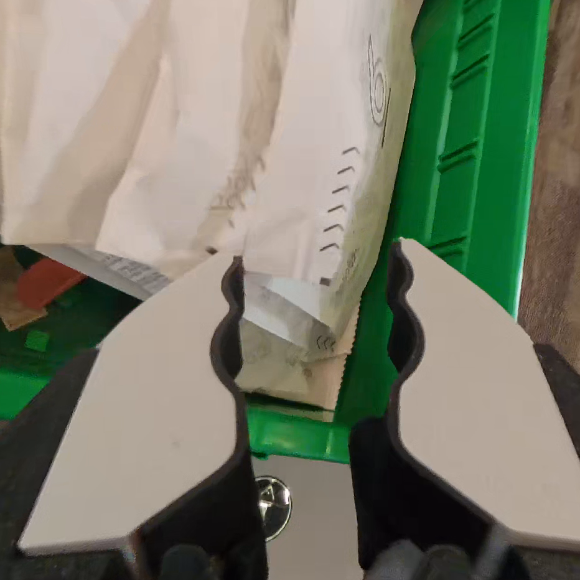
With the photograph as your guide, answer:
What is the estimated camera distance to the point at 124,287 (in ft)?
0.54

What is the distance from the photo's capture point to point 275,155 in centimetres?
14.5

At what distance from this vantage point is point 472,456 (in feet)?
0.23

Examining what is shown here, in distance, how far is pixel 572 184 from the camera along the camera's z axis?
1444 millimetres

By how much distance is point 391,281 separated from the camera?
0.398 ft

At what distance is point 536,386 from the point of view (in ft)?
0.27
